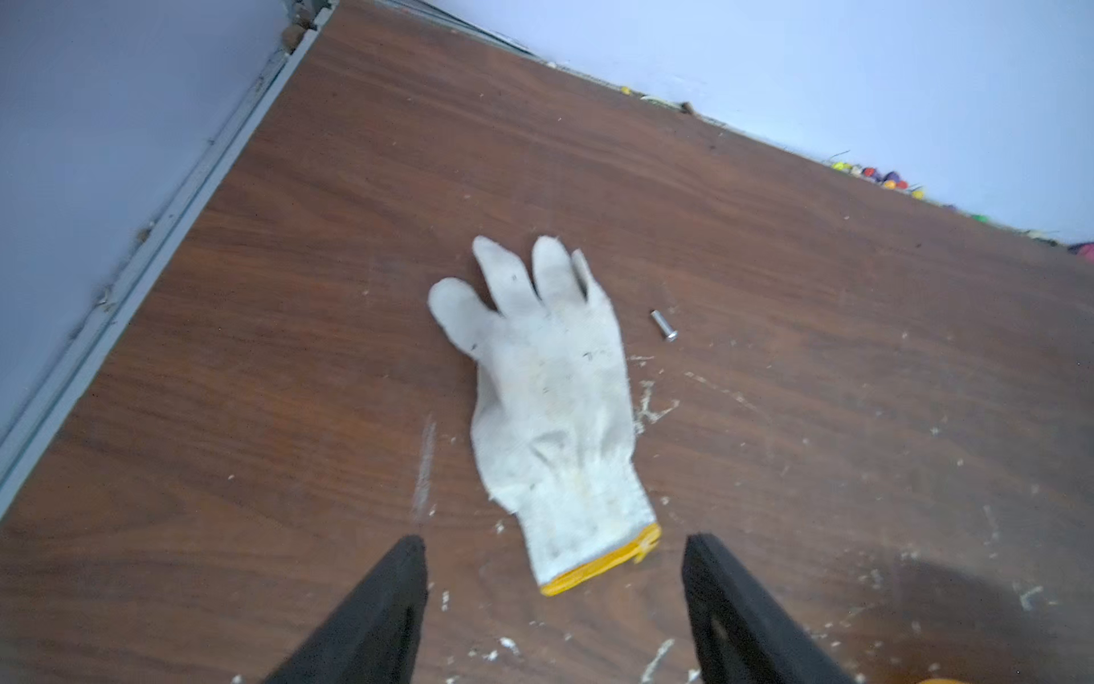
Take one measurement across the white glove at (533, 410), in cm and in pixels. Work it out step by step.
Physical size ~ 10.4 cm
Edge pixels: (470, 429), (629, 382)
Apparent size = sqrt((629 - 470)**2 + (429 - 382)**2) = 166 px
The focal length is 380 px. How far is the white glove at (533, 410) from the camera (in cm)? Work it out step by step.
Distance = focal length * physical size / apparent size = 380 * 10.4 / 166 = 23.8 cm
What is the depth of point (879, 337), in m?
0.32
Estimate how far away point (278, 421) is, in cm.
21.4
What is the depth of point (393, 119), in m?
0.30
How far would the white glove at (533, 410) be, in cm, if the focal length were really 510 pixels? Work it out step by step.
Distance = focal length * physical size / apparent size = 510 * 10.4 / 166 = 32.0 cm
